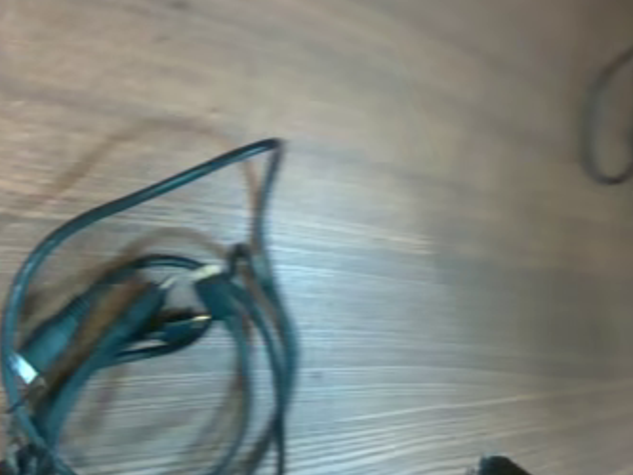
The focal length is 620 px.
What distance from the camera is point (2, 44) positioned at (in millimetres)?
262

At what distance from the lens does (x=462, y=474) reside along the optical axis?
1.702ft

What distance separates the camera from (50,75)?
27.7cm

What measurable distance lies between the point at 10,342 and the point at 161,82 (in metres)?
0.146

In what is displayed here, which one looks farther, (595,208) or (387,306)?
(595,208)

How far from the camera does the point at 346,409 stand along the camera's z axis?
42.1 centimetres

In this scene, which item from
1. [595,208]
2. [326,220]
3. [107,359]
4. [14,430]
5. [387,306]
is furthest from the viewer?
[595,208]

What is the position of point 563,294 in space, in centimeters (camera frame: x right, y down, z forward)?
(23.3, 5.5, 60.0)

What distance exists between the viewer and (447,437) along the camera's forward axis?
1.641ft

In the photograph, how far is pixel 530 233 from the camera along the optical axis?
55.3 cm

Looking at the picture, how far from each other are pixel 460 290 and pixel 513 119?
149 millimetres

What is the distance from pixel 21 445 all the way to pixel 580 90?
1.770ft

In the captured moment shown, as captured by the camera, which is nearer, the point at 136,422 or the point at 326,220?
the point at 136,422

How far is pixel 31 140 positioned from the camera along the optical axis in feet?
0.896

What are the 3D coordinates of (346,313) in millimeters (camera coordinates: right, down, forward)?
(19, 51, 413)

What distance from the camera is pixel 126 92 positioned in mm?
301

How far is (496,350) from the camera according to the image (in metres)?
0.536

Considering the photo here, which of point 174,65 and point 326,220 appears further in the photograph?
point 326,220

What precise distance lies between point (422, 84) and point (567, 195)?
0.224 m

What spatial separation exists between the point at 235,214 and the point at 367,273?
116 millimetres

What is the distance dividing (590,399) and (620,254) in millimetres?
156

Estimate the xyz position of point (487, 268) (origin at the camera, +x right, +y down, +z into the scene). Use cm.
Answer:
(13.8, 2.5, 51.5)

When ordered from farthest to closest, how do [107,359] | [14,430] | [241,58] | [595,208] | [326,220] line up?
[595,208] → [326,220] → [241,58] → [107,359] → [14,430]
